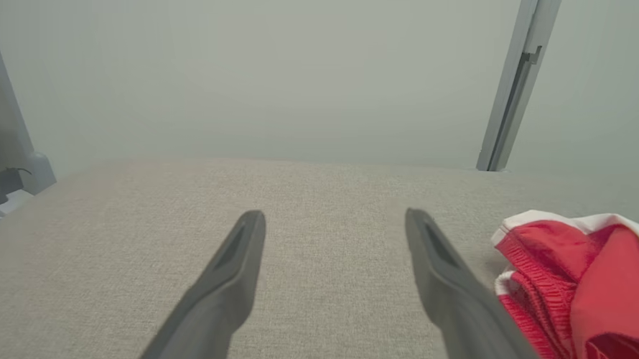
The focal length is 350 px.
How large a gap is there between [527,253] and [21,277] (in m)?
0.39

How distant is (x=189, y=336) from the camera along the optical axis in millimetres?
66

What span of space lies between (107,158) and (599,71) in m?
1.04

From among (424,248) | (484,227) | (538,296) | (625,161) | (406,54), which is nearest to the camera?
(424,248)

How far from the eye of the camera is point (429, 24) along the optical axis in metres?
0.65

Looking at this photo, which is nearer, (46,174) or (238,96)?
(238,96)

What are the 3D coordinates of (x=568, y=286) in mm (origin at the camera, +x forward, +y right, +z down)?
(222, 169, 72)

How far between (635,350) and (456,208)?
0.21m

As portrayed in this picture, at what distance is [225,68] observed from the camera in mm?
698

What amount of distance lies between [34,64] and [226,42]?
37.8 cm

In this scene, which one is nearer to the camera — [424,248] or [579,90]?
[424,248]

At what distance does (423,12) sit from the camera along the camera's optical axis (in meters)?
0.64

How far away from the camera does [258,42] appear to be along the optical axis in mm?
676

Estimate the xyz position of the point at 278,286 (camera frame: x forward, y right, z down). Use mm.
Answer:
(261, -30, 80)

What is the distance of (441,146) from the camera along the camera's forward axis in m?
0.76

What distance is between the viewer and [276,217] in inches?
13.53

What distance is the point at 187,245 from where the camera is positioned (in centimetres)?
30.5

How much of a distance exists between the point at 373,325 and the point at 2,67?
2.826 feet

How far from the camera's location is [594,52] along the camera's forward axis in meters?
0.66

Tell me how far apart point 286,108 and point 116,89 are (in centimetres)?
33.6

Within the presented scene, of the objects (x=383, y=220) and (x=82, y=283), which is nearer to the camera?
(x=82, y=283)

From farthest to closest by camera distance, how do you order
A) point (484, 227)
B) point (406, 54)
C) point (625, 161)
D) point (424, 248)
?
point (625, 161) → point (406, 54) → point (484, 227) → point (424, 248)

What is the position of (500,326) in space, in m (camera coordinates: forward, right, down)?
(0.064, 0.035, 0.028)
